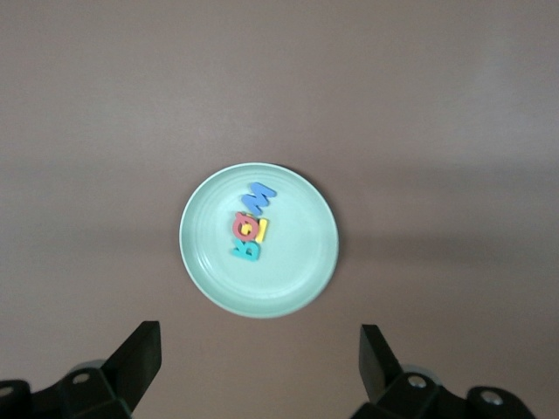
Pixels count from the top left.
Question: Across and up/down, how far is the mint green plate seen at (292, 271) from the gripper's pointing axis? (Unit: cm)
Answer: Go 2.3 centimetres to the right and 3.8 centimetres down.

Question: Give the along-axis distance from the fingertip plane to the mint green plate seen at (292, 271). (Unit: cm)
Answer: The mint green plate: 27.5 centimetres.

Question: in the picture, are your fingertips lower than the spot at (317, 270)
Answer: Yes.

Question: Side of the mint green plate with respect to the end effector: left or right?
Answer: My answer: right.

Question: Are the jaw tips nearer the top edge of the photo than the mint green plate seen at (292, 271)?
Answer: No.

